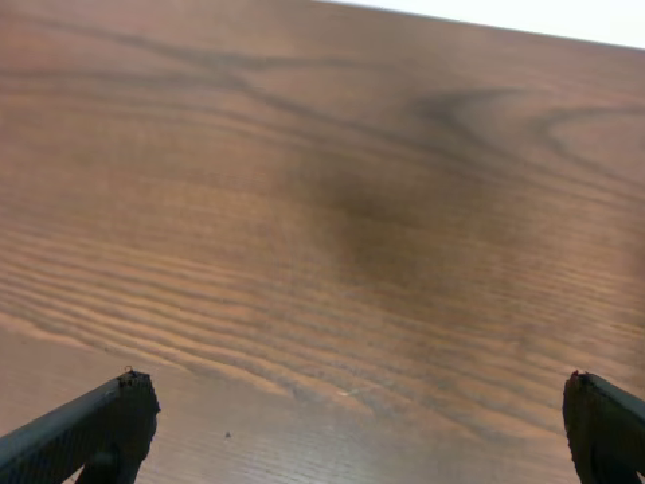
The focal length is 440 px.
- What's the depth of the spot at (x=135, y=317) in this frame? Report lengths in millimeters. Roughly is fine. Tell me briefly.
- 341 millimeters.
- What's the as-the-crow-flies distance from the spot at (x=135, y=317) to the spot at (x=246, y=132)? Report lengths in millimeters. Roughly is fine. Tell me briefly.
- Best guess: 175 millimeters.
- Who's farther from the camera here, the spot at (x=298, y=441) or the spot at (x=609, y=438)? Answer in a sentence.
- The spot at (x=298, y=441), it's more distant.
